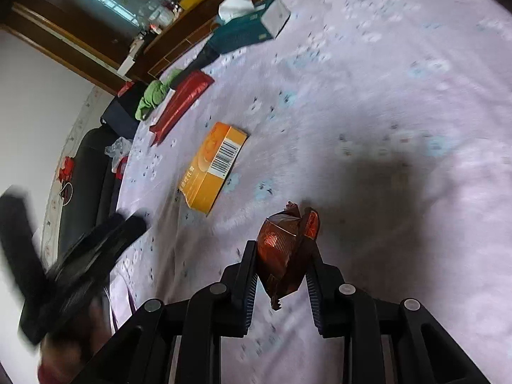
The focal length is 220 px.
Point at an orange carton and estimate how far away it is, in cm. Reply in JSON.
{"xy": [212, 166], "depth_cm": 23.0}
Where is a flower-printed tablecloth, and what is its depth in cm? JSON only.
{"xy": [407, 88], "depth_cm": 16.5}
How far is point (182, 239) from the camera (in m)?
0.26
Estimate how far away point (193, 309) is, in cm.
6.1
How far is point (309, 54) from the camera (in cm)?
24.8
